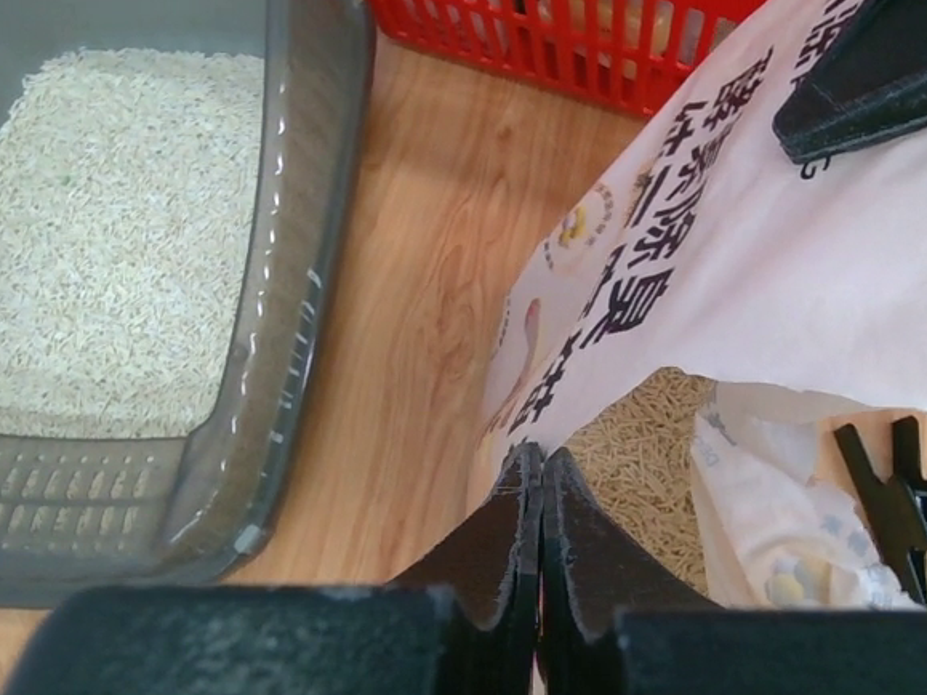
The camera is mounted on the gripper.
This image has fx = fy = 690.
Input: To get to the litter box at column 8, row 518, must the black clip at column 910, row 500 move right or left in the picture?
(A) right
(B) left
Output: B
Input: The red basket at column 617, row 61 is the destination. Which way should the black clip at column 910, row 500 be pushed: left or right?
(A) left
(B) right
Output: A
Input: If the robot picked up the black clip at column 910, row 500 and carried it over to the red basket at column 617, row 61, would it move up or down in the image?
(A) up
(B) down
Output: A
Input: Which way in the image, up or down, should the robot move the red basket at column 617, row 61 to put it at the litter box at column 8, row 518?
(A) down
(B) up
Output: A
